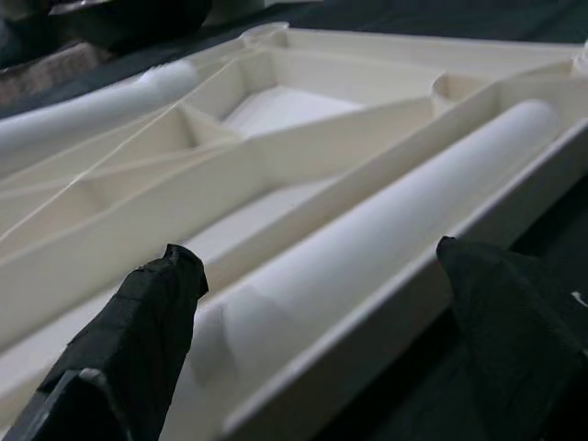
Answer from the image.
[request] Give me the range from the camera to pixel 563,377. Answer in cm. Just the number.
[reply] 6
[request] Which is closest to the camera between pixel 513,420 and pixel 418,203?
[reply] pixel 513,420
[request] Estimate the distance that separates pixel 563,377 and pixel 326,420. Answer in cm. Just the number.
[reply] 6
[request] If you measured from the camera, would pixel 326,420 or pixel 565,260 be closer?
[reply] pixel 326,420
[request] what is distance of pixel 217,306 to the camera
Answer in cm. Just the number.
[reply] 10
